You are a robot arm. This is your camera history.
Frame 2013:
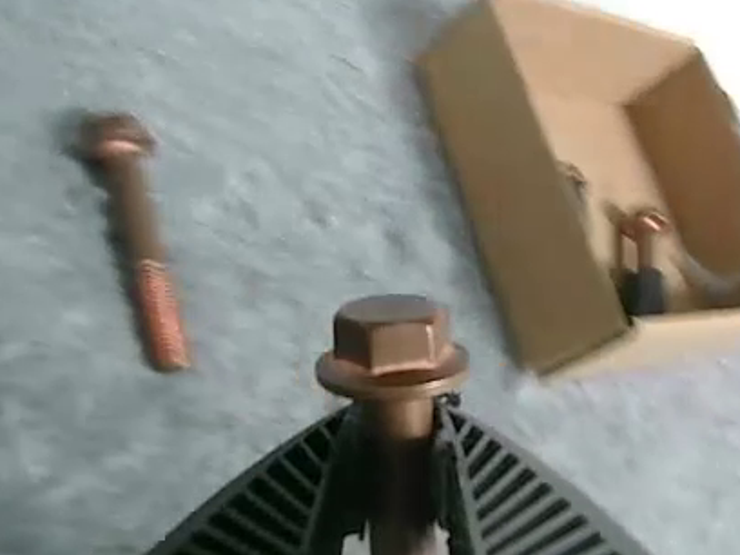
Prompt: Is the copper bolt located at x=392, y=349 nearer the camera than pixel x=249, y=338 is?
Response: Yep.

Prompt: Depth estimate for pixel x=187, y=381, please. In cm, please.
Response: 23.0

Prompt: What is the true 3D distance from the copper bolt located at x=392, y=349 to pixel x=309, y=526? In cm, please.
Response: 2.6

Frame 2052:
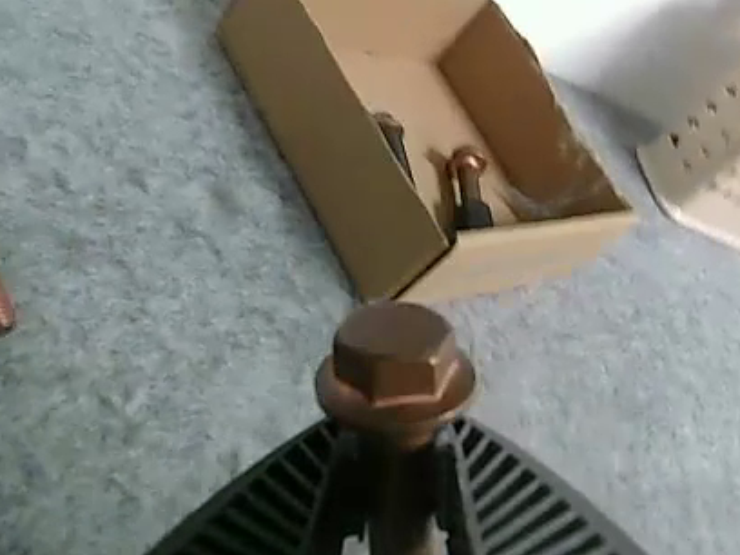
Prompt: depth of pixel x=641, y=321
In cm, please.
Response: 45.4

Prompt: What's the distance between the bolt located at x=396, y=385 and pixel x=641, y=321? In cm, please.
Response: 37.5

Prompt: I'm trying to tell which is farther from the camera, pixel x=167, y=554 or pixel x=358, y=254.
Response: pixel x=358, y=254

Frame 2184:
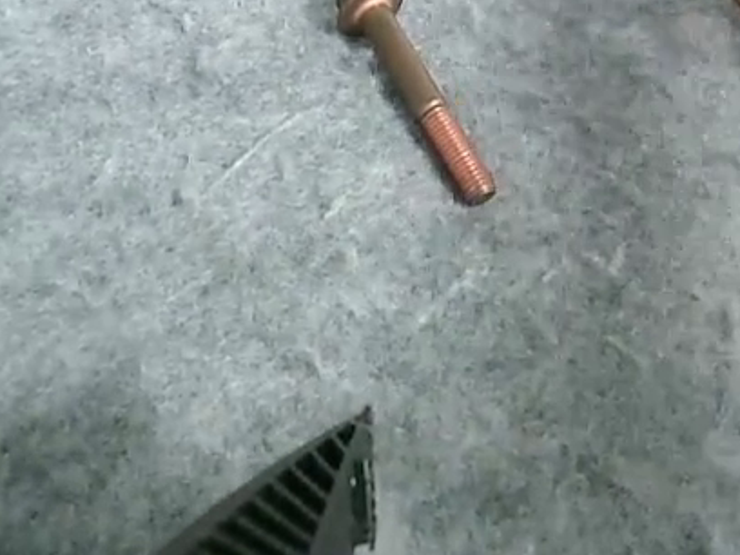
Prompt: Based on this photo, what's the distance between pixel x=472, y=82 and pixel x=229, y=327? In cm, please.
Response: 11.2

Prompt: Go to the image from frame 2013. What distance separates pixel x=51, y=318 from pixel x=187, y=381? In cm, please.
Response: 3.8

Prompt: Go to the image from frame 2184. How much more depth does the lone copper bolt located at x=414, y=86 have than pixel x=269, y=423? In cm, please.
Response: 5.0

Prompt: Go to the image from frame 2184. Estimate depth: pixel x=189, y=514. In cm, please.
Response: 17.1

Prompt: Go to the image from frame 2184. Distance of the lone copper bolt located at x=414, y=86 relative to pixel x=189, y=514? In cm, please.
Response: 13.1

